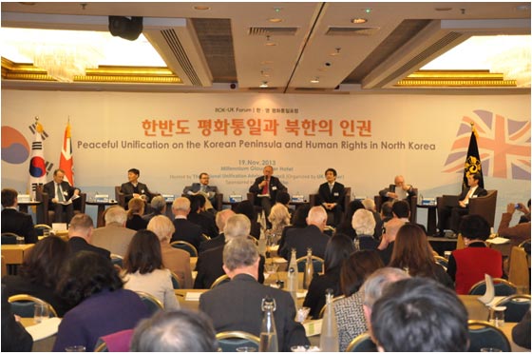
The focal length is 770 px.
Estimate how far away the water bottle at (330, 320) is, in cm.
373.0
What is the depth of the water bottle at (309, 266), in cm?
580.5
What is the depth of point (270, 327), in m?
3.291
